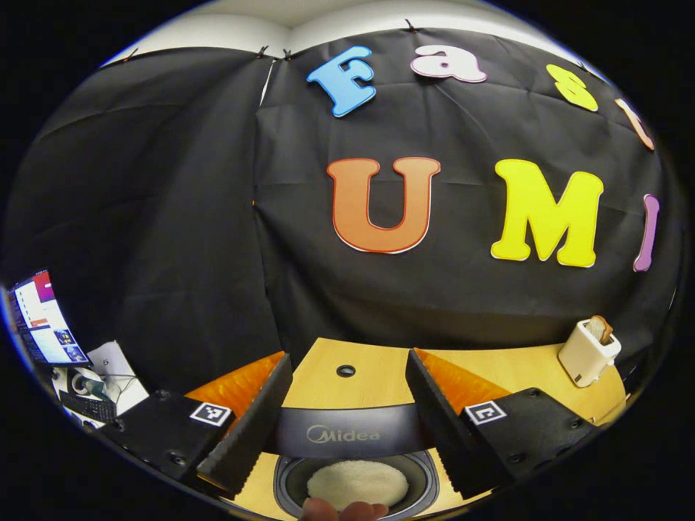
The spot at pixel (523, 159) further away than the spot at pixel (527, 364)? no
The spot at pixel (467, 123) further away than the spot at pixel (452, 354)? no
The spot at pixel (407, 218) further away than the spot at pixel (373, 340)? no
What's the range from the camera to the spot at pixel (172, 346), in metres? Around 0.561 meters.
